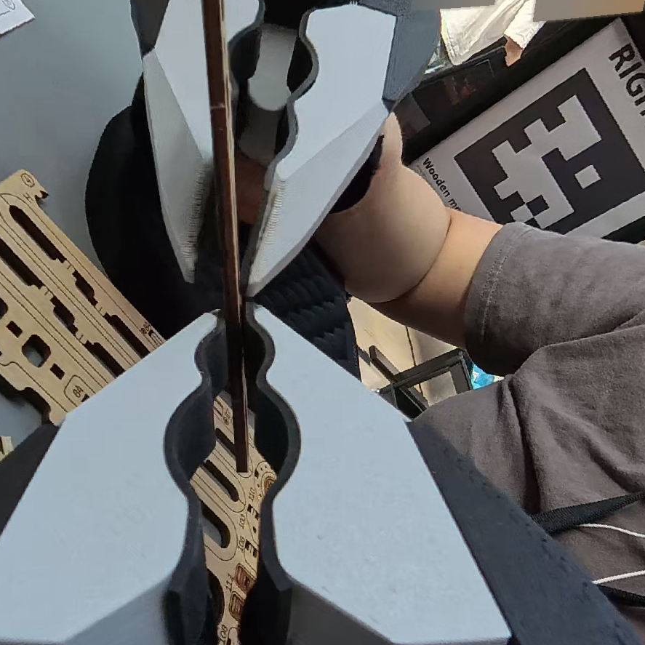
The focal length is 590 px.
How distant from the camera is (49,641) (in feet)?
0.190

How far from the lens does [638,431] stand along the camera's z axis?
36.3cm

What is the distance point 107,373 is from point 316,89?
101 millimetres

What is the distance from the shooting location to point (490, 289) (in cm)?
44.6

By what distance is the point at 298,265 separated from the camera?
0.316 meters

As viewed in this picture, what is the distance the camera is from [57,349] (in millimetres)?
158

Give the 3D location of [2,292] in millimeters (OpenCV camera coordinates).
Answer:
(-88, -8, 149)

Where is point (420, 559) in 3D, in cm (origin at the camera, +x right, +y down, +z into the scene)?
(1.2, 3.0, 7.4)

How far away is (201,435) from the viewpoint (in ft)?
0.334

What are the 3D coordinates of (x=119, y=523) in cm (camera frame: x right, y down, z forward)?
(-2.7, 2.7, 7.4)

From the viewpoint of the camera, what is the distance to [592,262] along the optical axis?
1.422 ft

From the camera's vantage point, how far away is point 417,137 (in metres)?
0.740

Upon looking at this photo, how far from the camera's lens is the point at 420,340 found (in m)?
3.573
